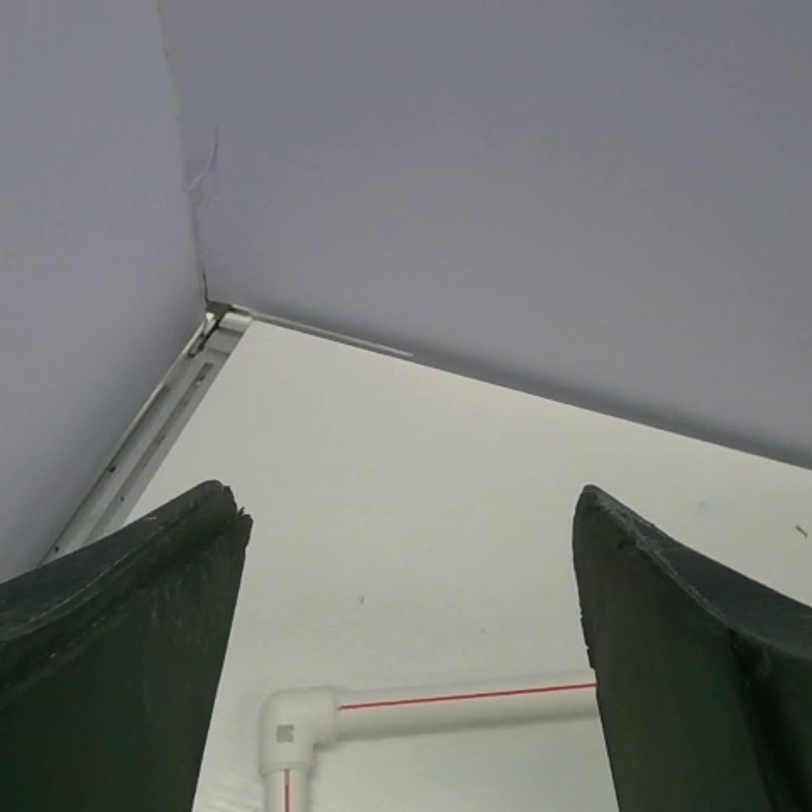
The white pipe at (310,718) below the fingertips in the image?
yes

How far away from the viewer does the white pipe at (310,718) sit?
45.7cm

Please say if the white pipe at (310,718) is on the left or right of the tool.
left

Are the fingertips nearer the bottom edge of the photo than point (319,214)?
yes

